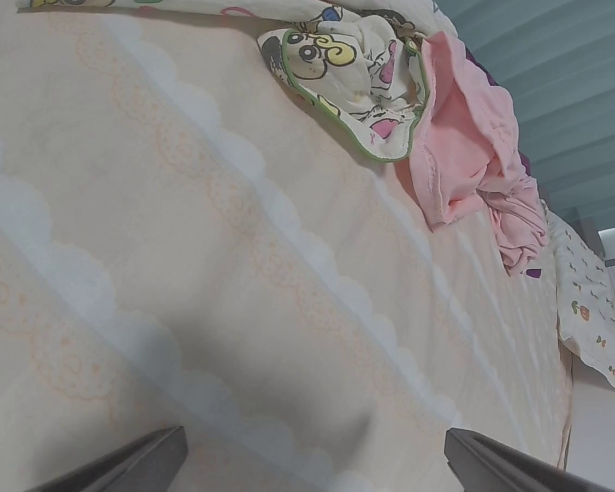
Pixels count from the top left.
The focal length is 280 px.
measured depth of the spot at pixel <368, 269>: 0.149 meters
farther of the spot at pixel <155, 156> and the spot at pixel <347, 351>: the spot at pixel <347, 351>
the spot at pixel <536, 309> depth (from camera): 0.452 meters
the spot at pixel <515, 175> distance from lens: 0.227 meters
the spot at pixel <391, 274> observed depth: 0.161 meters
estimated depth of the spot at pixel <155, 294>: 0.082 meters
estimated 3D distance, the spot at pixel <155, 294> to the spot at pixel <391, 274>: 0.125 meters
